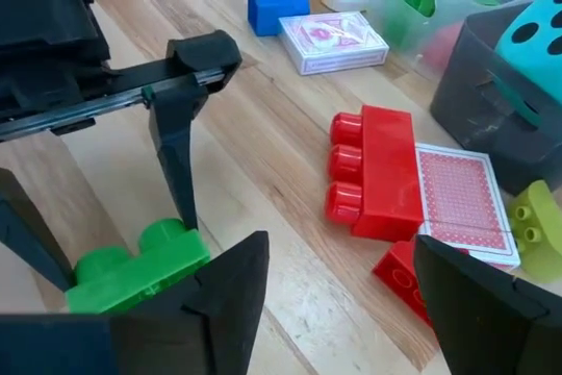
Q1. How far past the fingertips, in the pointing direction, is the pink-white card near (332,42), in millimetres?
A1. About 250 mm along the axis.

